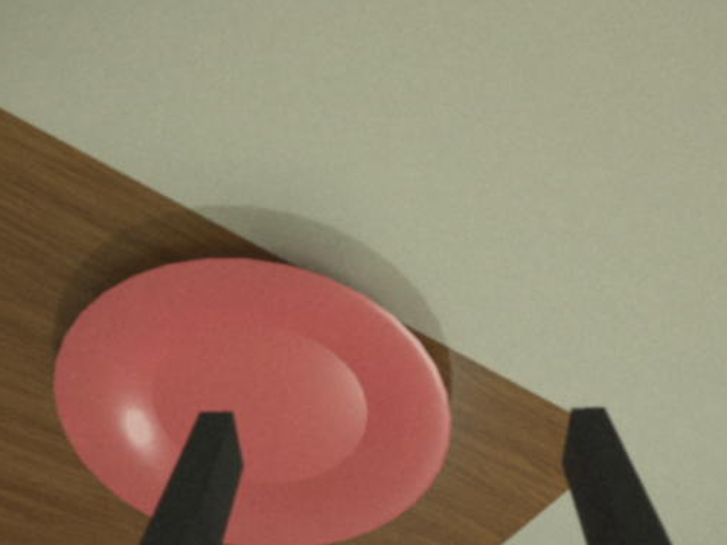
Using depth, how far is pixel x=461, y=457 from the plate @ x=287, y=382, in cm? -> Roughly 9.5 cm.
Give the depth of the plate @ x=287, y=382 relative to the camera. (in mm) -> Roughly 273 mm.
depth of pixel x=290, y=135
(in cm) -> Roughly 22.0 cm.
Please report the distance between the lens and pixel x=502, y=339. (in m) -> Roughly 0.260 m.
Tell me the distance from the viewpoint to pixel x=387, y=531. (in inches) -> Roughly 13.0 in.
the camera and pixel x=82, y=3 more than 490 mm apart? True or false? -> False.
